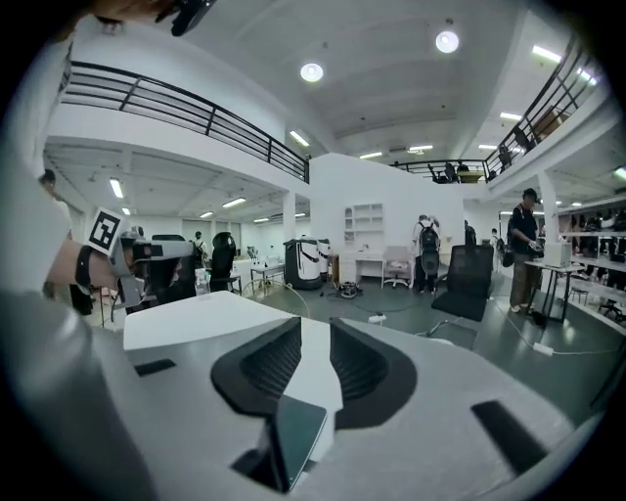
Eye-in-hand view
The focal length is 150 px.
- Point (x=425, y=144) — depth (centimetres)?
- 522.1cm.
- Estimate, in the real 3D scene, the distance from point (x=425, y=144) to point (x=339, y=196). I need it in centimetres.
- 595.0cm.
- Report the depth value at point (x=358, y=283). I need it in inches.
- 135.0in.
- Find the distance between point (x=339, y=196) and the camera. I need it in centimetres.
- 385.2cm.
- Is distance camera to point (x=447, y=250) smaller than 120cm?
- No.
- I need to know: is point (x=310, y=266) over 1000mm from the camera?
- Yes.
